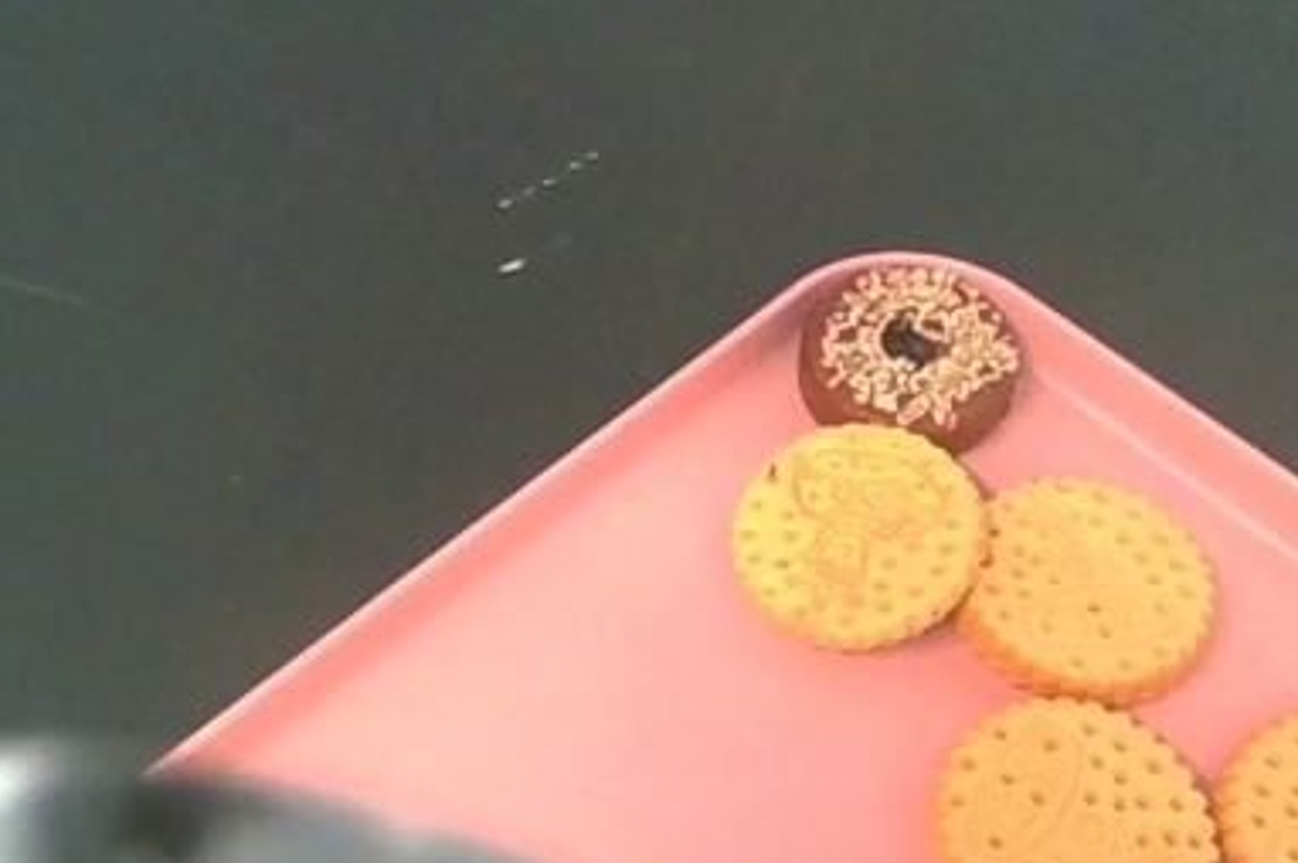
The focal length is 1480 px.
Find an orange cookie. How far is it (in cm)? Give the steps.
Location: (1068, 800)
Endpoints: (939, 840), (1214, 840)
Apparent size = 1214 - 939 = 275 px
Actual size ≈ 4.7 cm
Depth = focal length * actual size / apparent size = 1480 * 4.7 / 275 = 25.3 cm
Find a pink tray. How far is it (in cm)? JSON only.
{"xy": [555, 705], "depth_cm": 28.1}
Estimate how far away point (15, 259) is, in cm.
36.1
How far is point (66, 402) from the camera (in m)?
0.335
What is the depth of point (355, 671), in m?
0.285
